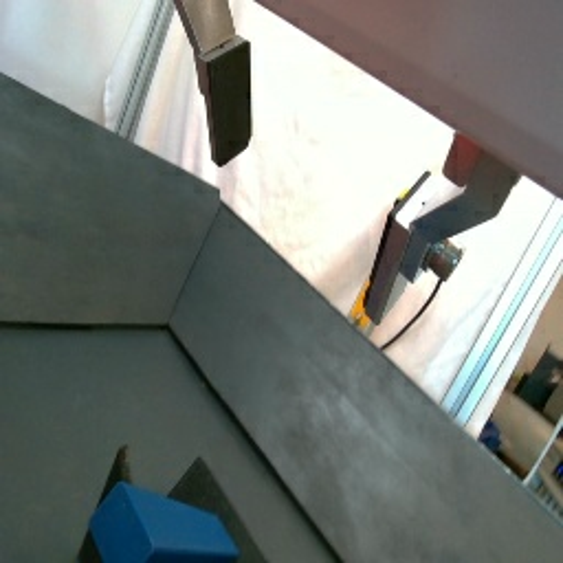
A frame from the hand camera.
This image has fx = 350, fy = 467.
how far away is the surface at (280, 484) from the camera in this shot
A: 422 mm
B: 95 mm
C: 45 mm
D: 200 mm

A

Give me the range from the camera to the surface at (212, 36).
A: 121 mm
B: 194 mm

A

Check whether the distance from the camera to the surface at (374, 337) exceeds 300 mm.
A: Yes
B: No

A

Between the surface at (25, 489) and the surface at (374, 174), how much farther out is the latter?
A: 666 mm
B: 413 mm

B

